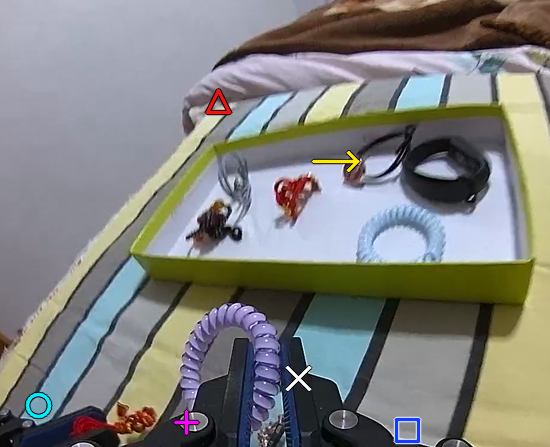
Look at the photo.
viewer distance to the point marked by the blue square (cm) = 13
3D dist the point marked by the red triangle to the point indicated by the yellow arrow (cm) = 58
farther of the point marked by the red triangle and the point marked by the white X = point marked by the red triangle
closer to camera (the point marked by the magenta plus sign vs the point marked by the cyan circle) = point marked by the magenta plus sign
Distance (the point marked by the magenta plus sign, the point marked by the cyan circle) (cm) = 27
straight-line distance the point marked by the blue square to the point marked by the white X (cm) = 8
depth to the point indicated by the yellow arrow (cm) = 26
